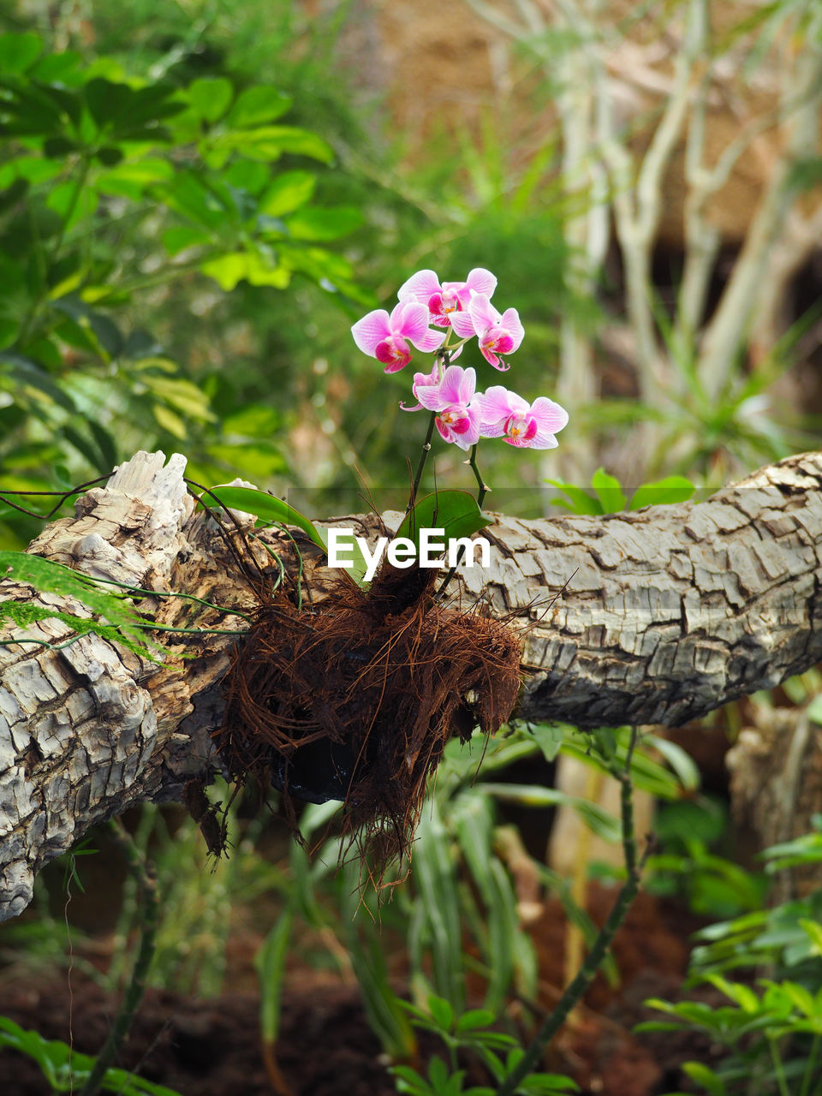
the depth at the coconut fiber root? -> Approximately 807 millimetres.
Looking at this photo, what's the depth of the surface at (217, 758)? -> Approximately 842 millimetres.
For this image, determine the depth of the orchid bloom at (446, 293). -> Approximately 793 millimetres.
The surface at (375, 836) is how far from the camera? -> Approximately 846 millimetres.
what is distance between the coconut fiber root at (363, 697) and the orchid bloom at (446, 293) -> Approximately 269 millimetres.
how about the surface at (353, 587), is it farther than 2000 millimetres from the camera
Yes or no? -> No.
